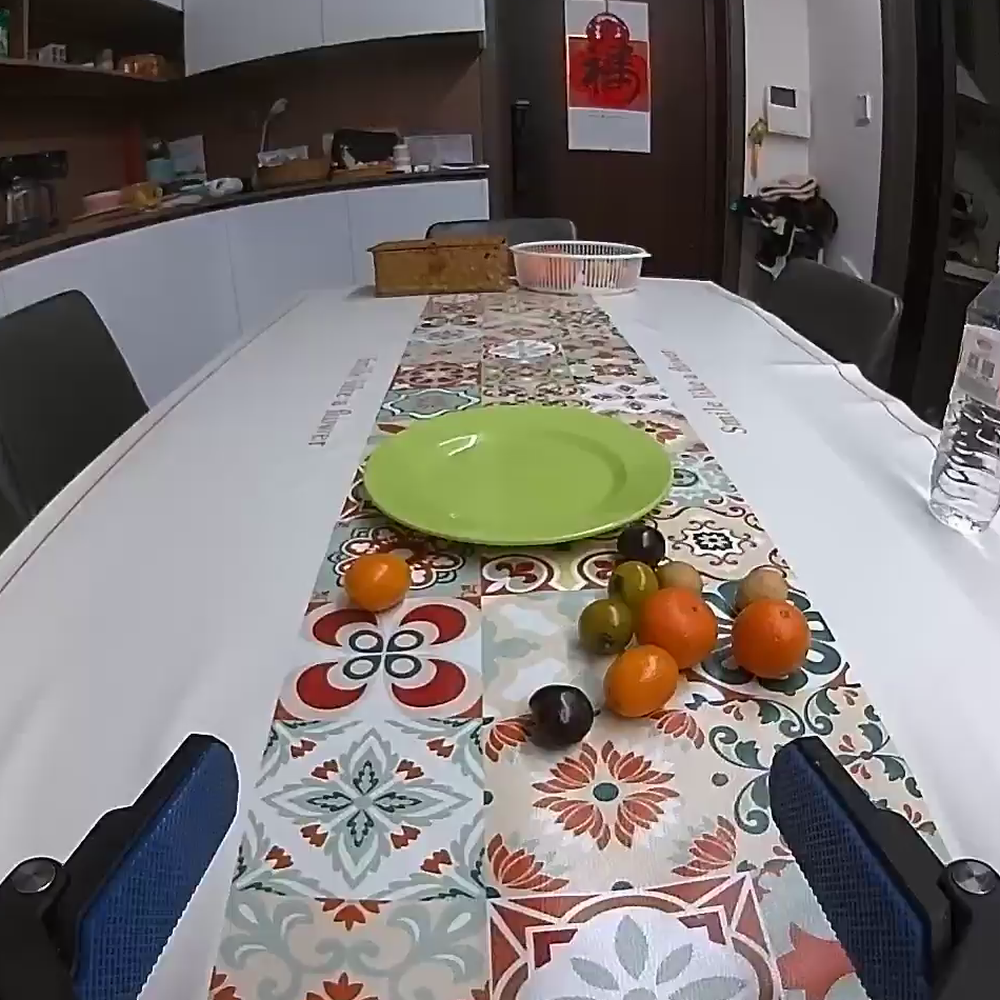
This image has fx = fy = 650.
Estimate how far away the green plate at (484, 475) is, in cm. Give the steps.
Real span ~ 21.9 cm
Edges: (364, 475), (672, 475)
Span in pixels = 672 - 364 = 308 px
Distance = focal length * real span / span in pixels = 650 * 21.9 / 308 = 46.2 cm
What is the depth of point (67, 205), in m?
1.466
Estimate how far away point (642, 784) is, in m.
0.255
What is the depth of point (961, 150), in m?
1.819
